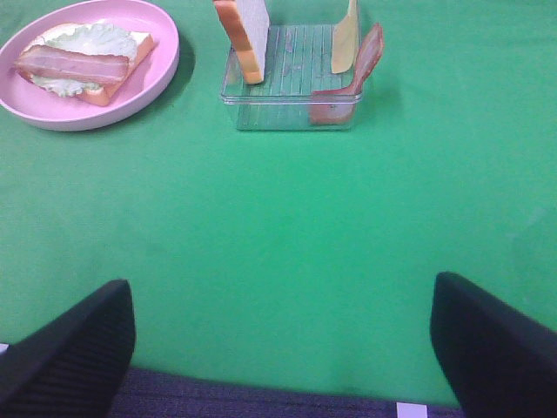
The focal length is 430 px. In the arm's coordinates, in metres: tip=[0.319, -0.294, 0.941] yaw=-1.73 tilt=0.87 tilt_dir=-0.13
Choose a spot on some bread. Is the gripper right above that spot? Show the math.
Bread: at (244, 17)
Going straight down, the gripper lands at: (283, 383)
Gap right in the image ≈ -0.032 m
Gap up in the image ≈ 0.319 m
Image right, in the arm's axes = (cos(yaw), sin(yaw)) = (cos(-1.73), sin(-1.73)) = (-0.159, -0.987)
Image up, in the arm's axes = (-sin(yaw), cos(yaw)) = (0.987, -0.159)
Move = gap right × image right + gap up × image up = -0.032 × (-0.159, -0.987) + 0.319 × (0.987, -0.159) = (0.320, -0.019) m
Target = tip + move = (0.319, -0.294) + (0.320, -0.019) = (0.639, -0.313) m
Distance to move = √(0.320² + (-0.019)²) = 0.321 m
Lined up (within 0.02 m)? 0.321 ≥ 0.02, so no
